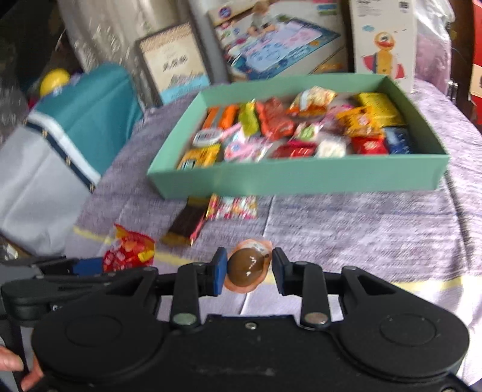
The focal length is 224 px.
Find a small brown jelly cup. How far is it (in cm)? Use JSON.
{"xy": [245, 271], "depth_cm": 12.8}
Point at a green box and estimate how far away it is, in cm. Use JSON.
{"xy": [301, 178], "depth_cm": 23.7}
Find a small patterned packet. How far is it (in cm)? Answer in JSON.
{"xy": [232, 206], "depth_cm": 25.9}
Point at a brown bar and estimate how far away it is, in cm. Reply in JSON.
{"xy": [187, 223], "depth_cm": 26.5}
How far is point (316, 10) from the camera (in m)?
0.345
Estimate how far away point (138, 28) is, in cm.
42.7
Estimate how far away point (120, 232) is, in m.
0.202
